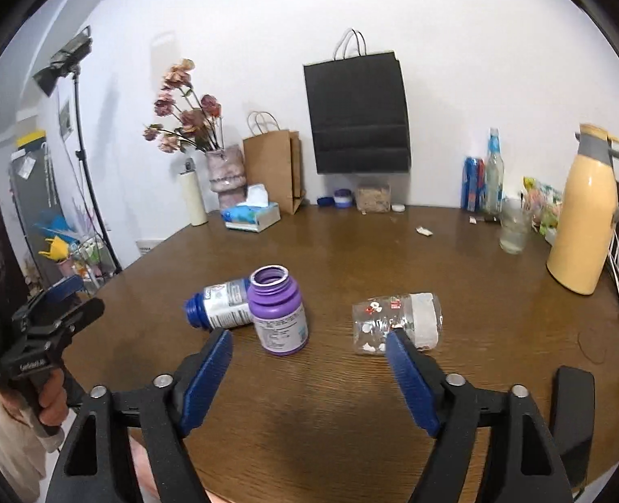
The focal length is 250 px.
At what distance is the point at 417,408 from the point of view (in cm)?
6.9

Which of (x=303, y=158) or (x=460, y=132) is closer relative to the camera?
(x=460, y=132)

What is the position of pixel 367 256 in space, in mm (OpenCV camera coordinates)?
(112, 9, 473)

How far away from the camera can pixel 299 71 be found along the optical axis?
62.3 centimetres

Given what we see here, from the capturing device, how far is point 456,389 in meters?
0.063

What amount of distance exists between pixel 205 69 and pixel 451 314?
103.7 centimetres

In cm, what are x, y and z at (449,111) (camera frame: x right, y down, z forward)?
(40.0, -40.5, 55.1)

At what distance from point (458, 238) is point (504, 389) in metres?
0.385

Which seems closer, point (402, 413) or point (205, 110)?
point (402, 413)

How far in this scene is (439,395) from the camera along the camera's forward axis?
0.062 metres

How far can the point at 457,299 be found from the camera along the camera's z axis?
0.325 meters

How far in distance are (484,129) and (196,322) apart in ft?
2.748

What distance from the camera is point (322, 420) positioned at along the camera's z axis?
20.1cm

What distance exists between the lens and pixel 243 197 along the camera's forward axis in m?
0.837

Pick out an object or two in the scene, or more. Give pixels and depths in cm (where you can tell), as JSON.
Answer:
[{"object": "blue-and-silver jar", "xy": [222, 304], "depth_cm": 30.1}, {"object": "purple jar", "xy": [277, 311], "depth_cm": 25.2}, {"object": "clear glass bottle", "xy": [398, 322]}]

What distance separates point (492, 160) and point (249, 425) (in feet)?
2.636

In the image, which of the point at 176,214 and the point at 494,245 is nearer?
the point at 494,245

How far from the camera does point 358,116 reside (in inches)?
21.42
